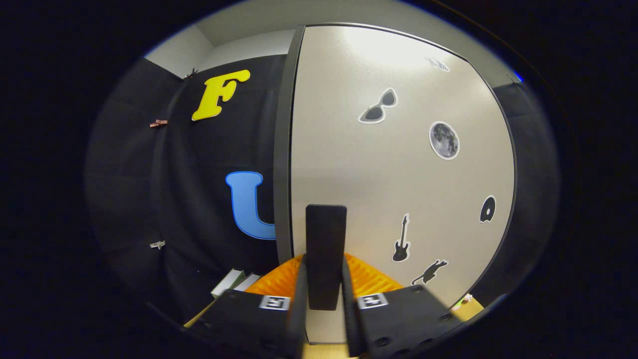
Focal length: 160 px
Range to the pale cabinet door at <379, 179>? Round it.
~0.13 m
The black upright handle at <326, 234> or the spot at <354, 112>: which one is farther away from the camera?
The spot at <354, 112>
Range to the spot at <392, 129>? Round it.
~0.13 m
Give the depth of the spot at <334, 160> relative to the camera. Round it.
~0.13 m
Compared with the spot at <306, 173>, is the spot at <402, 290> closer to the camera? (yes/no)
Yes
How far away from the viewer does the spot at <200, 188> sit? Round it.
~0.51 m
How far off is the black upright handle at <326, 234> from the spot at <334, 160>? Round it.
~0.07 m
